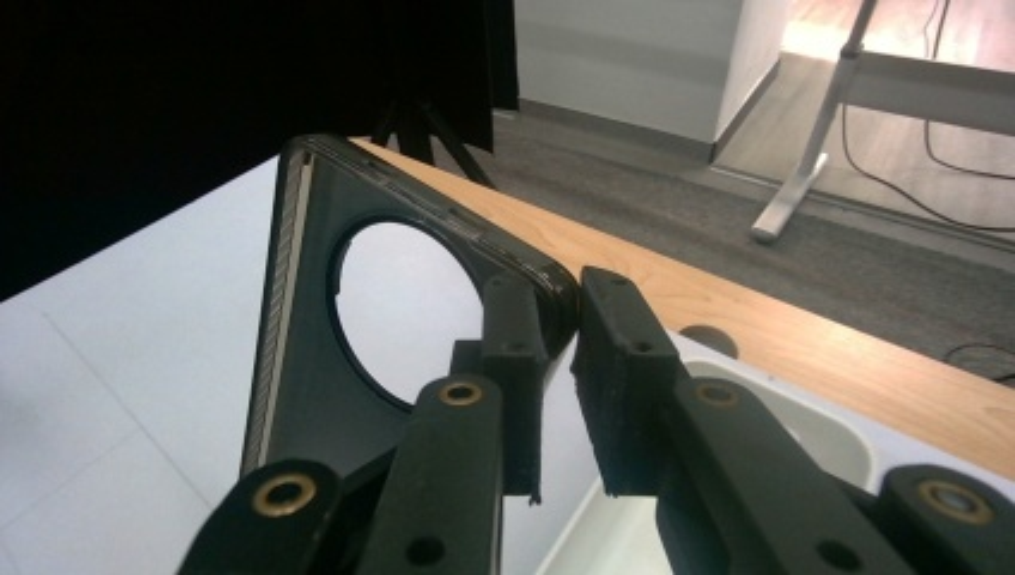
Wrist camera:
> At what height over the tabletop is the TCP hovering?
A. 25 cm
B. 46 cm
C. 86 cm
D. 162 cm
A. 25 cm
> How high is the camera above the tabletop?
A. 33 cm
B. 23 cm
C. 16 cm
A. 33 cm
